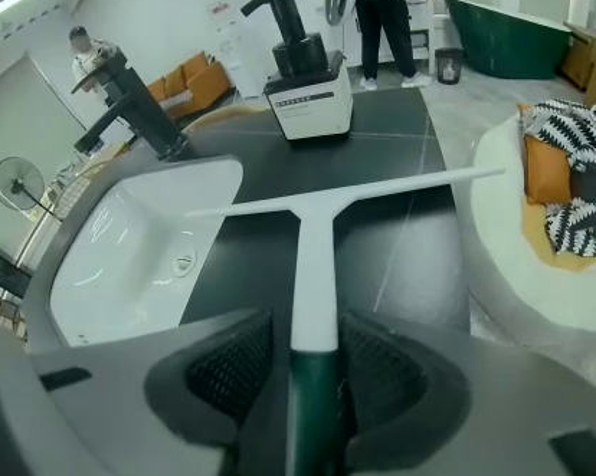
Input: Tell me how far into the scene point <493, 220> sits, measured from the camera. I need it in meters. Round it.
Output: Maybe 0.53 m.
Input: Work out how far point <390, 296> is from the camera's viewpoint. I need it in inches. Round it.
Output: It's about 5 in away.
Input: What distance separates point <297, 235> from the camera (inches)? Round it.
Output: 6 in.
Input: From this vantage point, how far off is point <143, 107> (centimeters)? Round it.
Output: Roughly 25 cm.
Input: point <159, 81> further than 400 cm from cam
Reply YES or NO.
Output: NO
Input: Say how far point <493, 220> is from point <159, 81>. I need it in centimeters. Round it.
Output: ~405 cm
